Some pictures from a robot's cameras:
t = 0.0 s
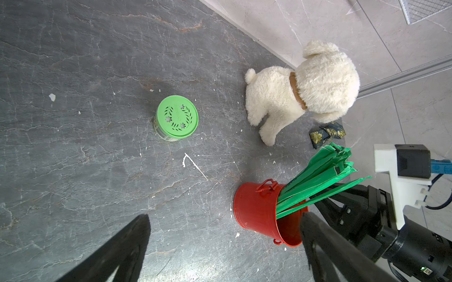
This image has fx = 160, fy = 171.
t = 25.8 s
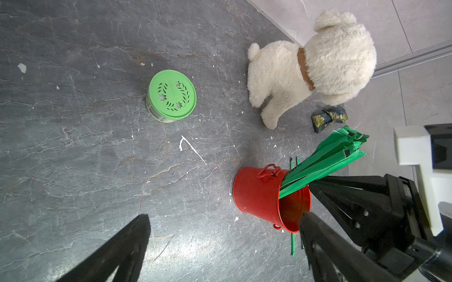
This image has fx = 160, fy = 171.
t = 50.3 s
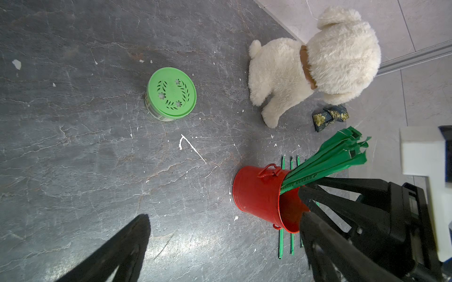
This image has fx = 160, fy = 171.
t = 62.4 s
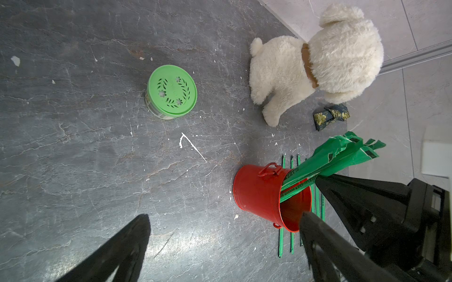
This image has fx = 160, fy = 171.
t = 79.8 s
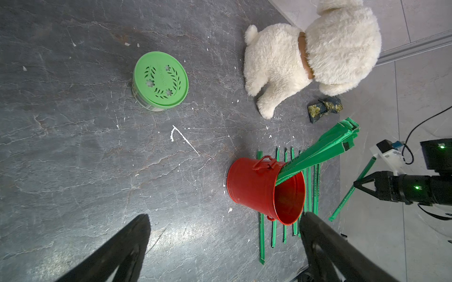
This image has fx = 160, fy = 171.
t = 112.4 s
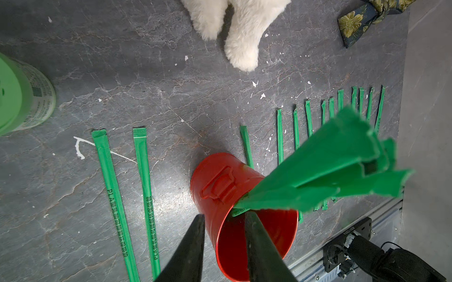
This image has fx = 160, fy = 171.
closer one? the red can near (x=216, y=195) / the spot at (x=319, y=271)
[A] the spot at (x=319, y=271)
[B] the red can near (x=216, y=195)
B
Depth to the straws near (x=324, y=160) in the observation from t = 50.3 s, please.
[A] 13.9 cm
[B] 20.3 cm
B
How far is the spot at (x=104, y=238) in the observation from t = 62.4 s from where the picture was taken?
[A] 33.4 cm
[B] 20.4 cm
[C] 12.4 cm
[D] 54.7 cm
B
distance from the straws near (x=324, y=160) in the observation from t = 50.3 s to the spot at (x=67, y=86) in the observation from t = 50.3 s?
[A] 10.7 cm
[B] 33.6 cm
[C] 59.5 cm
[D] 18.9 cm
B
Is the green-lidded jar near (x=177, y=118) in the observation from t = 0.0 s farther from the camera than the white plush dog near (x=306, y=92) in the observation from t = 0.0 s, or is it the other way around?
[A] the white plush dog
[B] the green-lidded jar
A
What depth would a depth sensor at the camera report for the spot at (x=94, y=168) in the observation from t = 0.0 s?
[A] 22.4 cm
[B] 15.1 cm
A
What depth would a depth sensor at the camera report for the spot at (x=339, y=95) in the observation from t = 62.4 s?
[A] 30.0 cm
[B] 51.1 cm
A
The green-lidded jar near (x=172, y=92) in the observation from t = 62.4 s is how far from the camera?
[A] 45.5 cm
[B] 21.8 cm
B
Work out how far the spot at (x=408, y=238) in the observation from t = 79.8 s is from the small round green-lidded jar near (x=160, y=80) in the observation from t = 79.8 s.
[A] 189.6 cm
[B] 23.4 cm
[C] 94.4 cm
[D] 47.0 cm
C
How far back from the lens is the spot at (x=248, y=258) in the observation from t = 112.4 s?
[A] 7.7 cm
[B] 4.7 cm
A
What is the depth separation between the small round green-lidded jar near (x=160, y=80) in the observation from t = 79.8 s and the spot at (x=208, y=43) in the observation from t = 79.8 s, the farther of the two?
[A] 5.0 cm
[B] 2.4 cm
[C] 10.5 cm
C
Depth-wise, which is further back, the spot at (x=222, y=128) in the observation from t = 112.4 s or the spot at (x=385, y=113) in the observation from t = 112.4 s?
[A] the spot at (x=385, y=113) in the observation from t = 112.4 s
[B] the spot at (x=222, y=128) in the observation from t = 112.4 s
A
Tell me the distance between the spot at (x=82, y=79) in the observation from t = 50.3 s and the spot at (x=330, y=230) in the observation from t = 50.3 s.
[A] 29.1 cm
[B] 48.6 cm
A
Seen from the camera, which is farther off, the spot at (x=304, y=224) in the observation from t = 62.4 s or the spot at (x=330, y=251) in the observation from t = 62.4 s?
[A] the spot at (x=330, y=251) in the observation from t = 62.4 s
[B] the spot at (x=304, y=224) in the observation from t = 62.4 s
B
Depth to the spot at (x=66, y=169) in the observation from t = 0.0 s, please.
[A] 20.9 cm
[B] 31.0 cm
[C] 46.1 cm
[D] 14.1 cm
A
